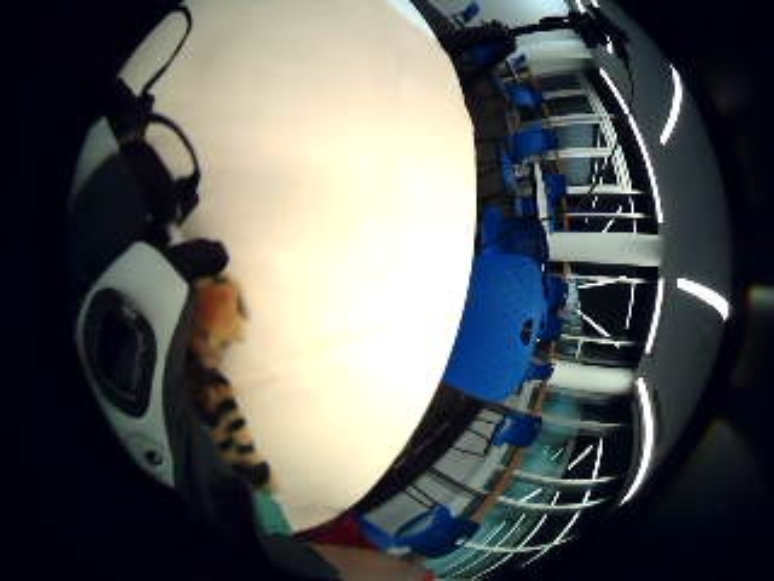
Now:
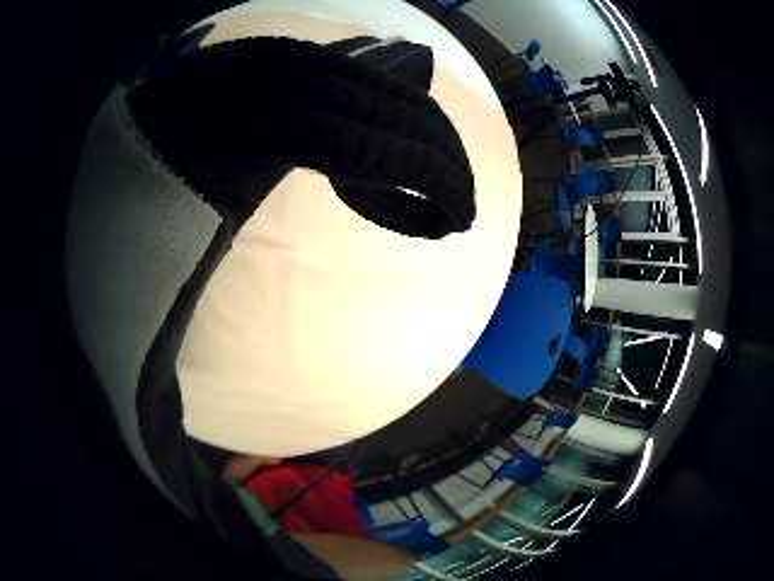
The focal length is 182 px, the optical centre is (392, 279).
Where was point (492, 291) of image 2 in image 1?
[453, 313]
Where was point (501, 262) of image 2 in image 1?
[463, 257]
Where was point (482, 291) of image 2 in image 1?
[437, 324]
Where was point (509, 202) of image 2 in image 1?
[462, 150]
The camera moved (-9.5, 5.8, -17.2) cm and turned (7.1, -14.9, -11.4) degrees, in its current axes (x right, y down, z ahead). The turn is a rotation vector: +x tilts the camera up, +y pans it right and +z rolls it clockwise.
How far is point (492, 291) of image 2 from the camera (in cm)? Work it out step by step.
Match in image 1: (453, 313)
Lens distortion: small
Without the rotation = (453, 313) rotated by (-7.1, 14.9, 11.4) degrees = (503, 362)
Shift in y = 362 - 291 = 71 px
Pixels from centre = 362 - 279 = 83 px
Depth = (focal length * move down - pixels from centre * move ahead) / shift = (182 * 5.8 - 83 * (-17.2)) / 71 = (1055.6 - (-1427.6)) / 71 = 2483.2 / 71 = 35.0 cm
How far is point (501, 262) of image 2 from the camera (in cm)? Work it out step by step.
Match in image 1: (463, 257)
Lens distortion: too large to triangulate
Estimated depth ≈ 35.9 cm
